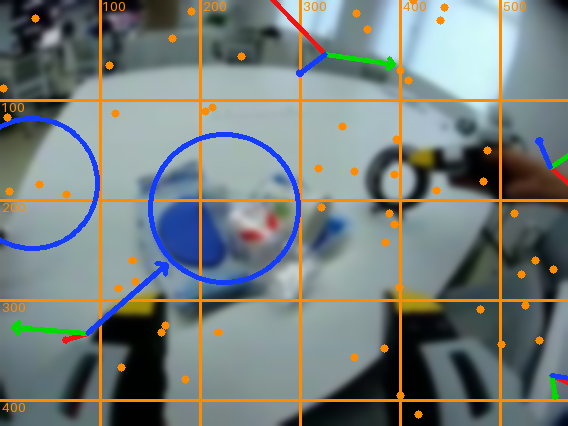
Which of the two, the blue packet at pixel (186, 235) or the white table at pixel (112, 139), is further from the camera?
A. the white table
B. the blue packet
A.

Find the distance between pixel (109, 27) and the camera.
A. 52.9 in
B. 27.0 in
A.

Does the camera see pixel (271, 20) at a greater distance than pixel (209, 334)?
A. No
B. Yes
B.

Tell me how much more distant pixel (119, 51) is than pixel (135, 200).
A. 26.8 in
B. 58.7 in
B.

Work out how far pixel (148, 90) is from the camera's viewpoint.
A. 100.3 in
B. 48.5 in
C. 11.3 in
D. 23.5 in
D.

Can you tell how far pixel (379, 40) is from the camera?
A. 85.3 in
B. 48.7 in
A.

